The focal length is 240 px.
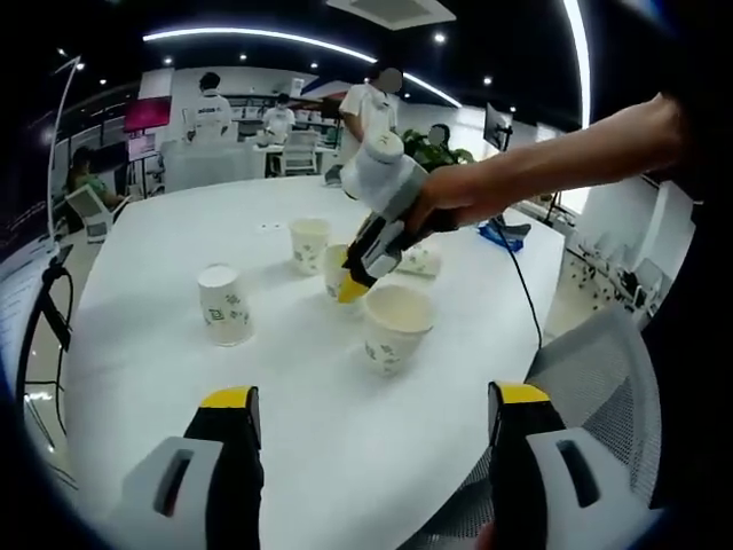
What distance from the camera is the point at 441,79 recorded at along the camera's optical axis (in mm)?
3867

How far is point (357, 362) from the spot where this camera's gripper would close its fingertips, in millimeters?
173

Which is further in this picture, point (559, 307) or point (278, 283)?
point (559, 307)

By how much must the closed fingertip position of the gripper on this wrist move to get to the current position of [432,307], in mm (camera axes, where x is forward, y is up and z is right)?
(124, 17, 65)

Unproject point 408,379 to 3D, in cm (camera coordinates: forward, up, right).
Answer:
(27.5, -12.7, 4.3)

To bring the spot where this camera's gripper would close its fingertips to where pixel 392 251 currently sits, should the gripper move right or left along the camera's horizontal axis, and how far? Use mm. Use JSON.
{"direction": "right", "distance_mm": 23}

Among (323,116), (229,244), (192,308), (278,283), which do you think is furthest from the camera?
(323,116)

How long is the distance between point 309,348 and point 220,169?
1.000 metres

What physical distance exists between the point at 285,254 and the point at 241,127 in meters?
4.748

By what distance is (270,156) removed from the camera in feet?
8.579

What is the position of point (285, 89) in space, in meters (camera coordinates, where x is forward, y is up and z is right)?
(3.756, 3.927, -1.847)

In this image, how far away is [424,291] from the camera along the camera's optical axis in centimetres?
44.5

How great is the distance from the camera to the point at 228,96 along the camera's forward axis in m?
2.920

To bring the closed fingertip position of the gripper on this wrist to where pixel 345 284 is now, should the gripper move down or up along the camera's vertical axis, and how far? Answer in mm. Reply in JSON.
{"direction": "up", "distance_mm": 39}

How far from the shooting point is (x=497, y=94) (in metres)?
3.618

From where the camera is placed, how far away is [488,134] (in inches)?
68.01

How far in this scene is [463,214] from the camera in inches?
9.64

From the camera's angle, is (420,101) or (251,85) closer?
(251,85)

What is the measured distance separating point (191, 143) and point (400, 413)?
2.508 meters

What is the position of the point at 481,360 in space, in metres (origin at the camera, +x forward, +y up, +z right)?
(0.318, -0.125, 0.160)

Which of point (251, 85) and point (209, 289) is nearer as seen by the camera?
point (209, 289)

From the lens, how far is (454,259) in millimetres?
593

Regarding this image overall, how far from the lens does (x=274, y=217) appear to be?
623 mm

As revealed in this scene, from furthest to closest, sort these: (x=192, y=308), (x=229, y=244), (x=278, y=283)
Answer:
1. (x=229, y=244)
2. (x=278, y=283)
3. (x=192, y=308)

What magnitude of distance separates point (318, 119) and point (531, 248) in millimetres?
5345

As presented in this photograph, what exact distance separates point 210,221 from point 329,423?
1.970ft

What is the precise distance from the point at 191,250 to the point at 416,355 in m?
0.490
